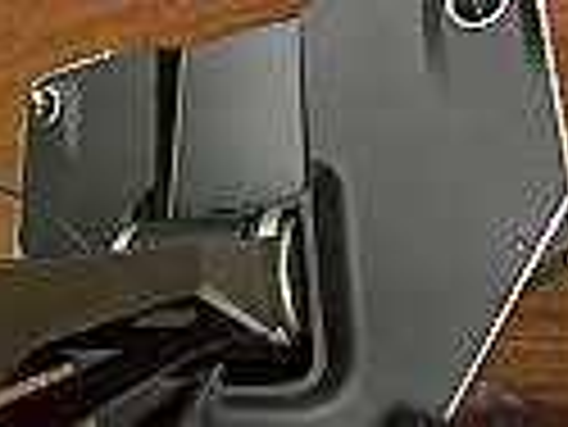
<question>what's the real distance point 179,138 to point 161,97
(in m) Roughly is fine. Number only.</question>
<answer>0.05</answer>
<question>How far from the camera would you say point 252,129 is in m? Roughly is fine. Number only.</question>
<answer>0.49</answer>
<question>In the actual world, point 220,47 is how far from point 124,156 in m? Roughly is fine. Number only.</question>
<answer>0.19</answer>
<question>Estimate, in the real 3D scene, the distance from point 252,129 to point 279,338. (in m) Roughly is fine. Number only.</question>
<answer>0.26</answer>
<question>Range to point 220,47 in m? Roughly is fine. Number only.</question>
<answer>0.53</answer>
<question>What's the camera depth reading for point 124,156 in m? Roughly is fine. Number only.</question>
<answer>0.51</answer>
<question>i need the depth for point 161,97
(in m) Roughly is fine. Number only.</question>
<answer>0.52</answer>
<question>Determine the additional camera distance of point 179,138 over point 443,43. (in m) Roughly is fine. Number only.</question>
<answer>0.13</answer>
